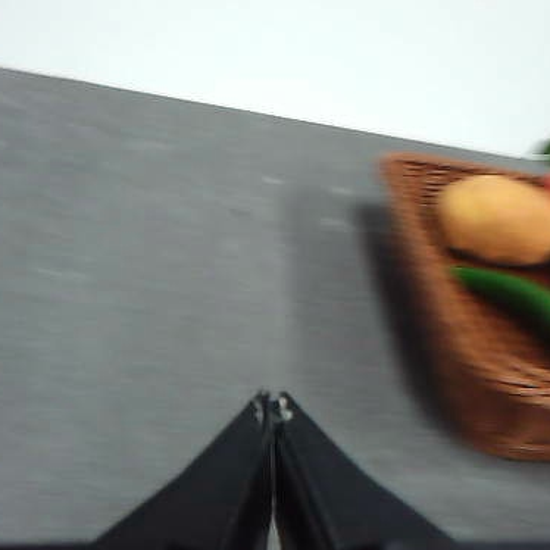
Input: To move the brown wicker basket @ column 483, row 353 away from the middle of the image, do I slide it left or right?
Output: right
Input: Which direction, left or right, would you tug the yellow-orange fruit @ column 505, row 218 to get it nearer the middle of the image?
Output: left
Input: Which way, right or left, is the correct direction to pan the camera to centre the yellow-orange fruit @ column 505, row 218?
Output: right
